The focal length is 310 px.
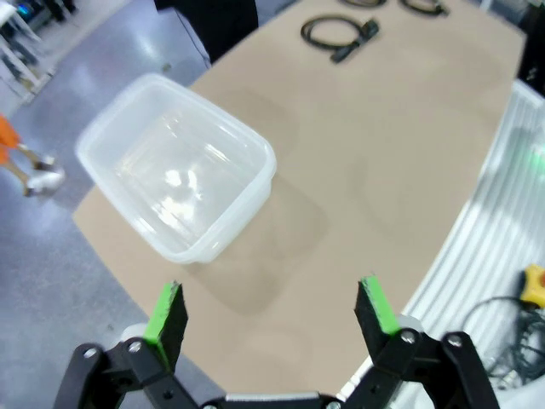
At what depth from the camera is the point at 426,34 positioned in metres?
0.626

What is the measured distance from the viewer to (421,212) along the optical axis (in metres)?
0.471

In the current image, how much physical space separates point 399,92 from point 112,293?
1553 mm

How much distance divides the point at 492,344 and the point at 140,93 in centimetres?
86.7

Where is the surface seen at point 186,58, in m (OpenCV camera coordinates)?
(-0.605, -1.077, 1.968)

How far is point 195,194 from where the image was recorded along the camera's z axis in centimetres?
52.7

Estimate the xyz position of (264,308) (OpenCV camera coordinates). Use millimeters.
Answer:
(-11, 148, 450)

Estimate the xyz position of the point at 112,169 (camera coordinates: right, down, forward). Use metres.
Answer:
(-0.315, -0.078, 0.554)

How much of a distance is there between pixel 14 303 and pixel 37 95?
1959mm

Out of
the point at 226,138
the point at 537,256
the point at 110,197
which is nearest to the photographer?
the point at 110,197

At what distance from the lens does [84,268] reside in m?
1.504

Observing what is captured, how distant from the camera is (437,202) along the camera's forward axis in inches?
18.62

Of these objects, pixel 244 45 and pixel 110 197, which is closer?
pixel 110 197

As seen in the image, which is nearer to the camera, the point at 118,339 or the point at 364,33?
the point at 364,33

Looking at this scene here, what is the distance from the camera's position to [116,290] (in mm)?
1439

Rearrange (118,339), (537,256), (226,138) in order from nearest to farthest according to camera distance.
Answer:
1. (226,138)
2. (537,256)
3. (118,339)

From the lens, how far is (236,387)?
1.346 feet

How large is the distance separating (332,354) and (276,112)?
43.9 cm

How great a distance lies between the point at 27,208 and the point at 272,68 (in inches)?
82.74

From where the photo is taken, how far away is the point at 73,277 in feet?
4.901

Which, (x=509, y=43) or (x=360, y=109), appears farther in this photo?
(x=509, y=43)

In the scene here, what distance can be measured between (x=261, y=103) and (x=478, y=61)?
55.2cm

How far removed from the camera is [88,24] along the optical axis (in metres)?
2.556
